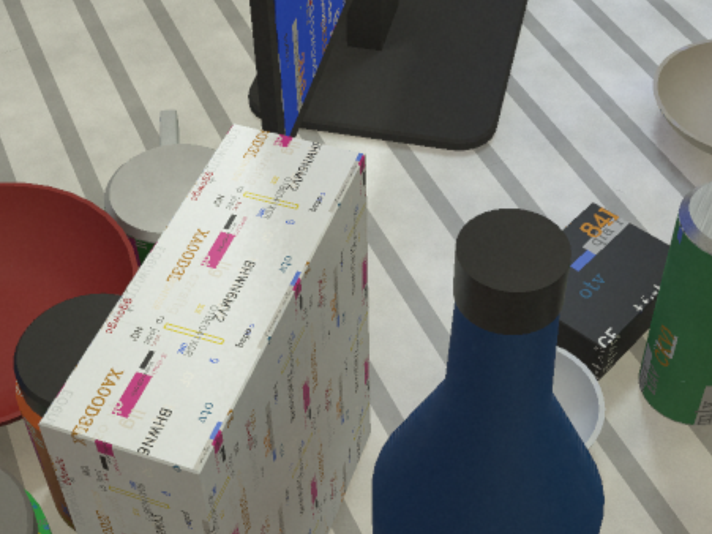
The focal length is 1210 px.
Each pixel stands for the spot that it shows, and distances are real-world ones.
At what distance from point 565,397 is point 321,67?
0.707 feet

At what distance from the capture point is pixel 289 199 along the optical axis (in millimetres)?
473

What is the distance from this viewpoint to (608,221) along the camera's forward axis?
0.700 m

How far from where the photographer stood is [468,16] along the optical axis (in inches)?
34.13

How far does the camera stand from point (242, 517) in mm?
449

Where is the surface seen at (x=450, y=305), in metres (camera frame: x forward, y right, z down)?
(0.696, 0.055, 0.022)

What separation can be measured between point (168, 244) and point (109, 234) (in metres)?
0.240

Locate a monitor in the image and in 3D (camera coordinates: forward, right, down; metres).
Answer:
(392,35), at (0.854, 0.026, -0.165)

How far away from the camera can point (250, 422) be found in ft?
1.410

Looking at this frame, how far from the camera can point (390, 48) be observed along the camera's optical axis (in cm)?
84.4

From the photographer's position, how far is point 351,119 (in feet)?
2.602

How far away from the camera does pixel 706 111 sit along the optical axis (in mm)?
801

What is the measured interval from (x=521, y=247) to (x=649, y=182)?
472 mm

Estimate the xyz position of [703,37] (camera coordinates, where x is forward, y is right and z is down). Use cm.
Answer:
(86.2, 24.9, -16.5)
